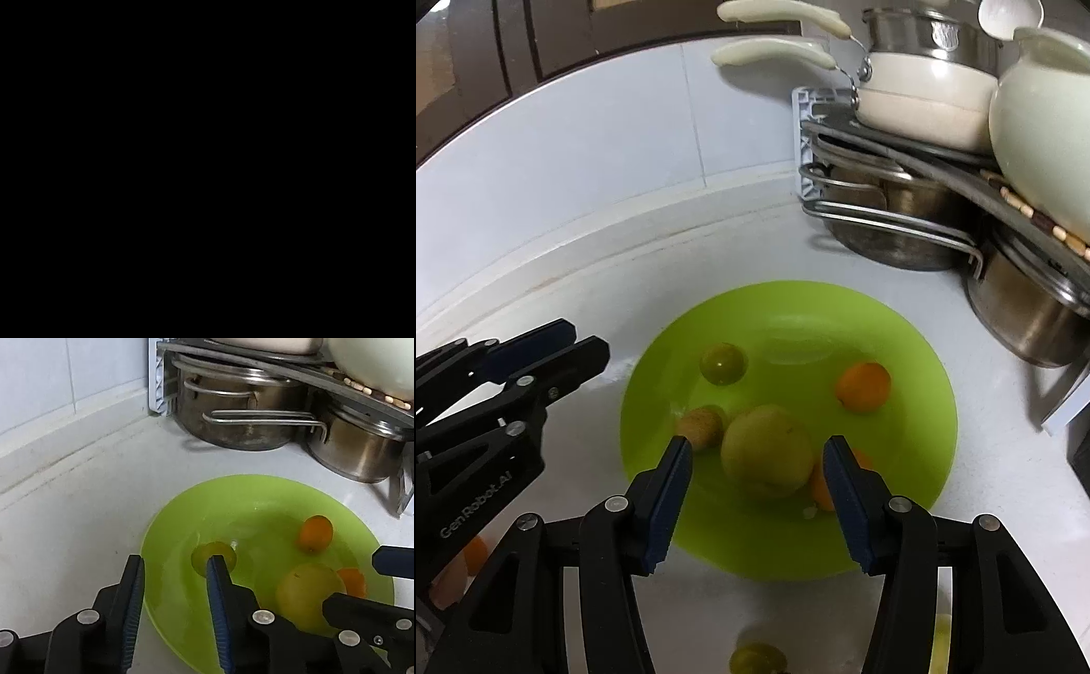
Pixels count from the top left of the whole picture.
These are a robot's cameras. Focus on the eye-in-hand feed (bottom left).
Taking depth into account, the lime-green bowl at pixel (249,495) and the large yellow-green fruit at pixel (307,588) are 5 in apart.
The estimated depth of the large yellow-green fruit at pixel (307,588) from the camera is 7 in.
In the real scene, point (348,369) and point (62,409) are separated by 14 in, point to point.
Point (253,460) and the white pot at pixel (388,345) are 9 in apart.
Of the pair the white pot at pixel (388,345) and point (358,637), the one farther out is the white pot at pixel (388,345).
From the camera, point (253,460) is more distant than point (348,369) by 4 in.
